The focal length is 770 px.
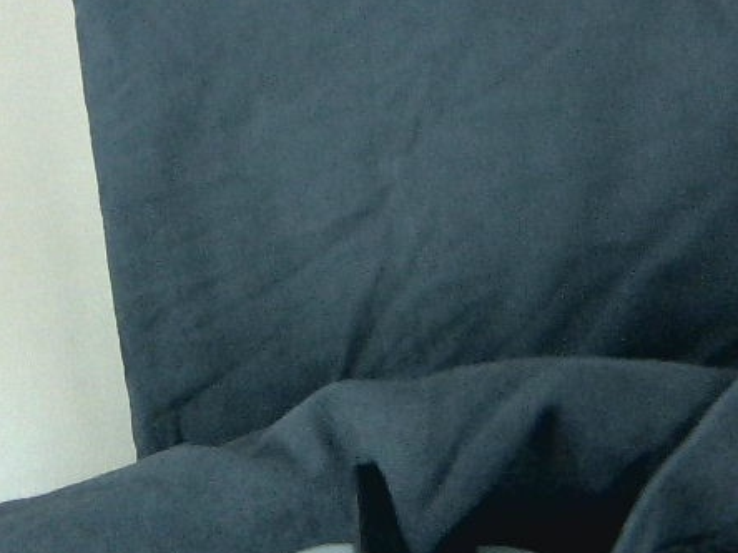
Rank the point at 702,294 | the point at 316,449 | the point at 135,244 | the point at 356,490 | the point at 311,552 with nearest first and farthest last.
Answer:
the point at 311,552
the point at 356,490
the point at 316,449
the point at 702,294
the point at 135,244

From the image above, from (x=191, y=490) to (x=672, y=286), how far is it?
0.551 ft

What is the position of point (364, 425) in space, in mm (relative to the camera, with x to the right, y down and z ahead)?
(-1, 33, 172)

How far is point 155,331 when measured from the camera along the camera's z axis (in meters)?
0.33

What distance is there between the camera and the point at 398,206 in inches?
11.94

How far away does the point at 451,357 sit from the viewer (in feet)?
0.95

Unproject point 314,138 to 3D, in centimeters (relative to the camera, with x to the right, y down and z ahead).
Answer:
(-2.3, -5.8, 31.9)

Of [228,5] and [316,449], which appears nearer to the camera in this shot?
[316,449]

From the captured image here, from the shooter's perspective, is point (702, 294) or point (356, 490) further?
point (702, 294)

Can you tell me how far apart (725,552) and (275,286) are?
0.651 ft

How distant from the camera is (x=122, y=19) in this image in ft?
1.19

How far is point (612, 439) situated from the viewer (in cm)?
16.6

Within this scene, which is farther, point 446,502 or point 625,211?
point 625,211

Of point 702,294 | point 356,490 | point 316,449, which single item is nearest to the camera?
point 356,490

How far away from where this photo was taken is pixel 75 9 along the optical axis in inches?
14.79

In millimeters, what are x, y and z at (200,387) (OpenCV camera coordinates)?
(-71, 47, 326)

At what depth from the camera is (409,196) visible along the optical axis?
30.2 centimetres

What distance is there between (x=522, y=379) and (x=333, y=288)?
151mm

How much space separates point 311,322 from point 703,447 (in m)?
0.18

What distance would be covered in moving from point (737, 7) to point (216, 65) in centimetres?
21.1

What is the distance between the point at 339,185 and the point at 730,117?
0.14 meters

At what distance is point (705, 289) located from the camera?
0.854 ft

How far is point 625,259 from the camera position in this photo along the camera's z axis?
26.8 centimetres
